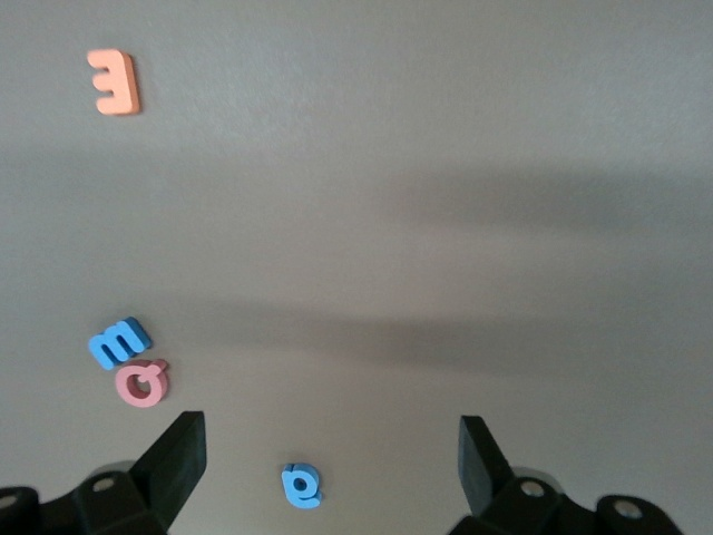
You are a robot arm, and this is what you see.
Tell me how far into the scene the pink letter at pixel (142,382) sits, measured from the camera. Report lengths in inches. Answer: The pink letter at pixel (142,382) appears at a camera distance of 11.2in.
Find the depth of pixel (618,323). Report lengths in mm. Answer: The camera sees pixel (618,323) at a depth of 251mm.
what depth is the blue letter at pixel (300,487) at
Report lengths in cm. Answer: The depth of the blue letter at pixel (300,487) is 30.2cm.
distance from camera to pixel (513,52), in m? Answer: Pixel (513,52) has a depth from the camera of 0.216m.
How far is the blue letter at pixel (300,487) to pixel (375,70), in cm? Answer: Measured point to point, the blue letter at pixel (300,487) and pixel (375,70) are 27.2cm apart.
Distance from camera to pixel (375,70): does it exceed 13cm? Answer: Yes
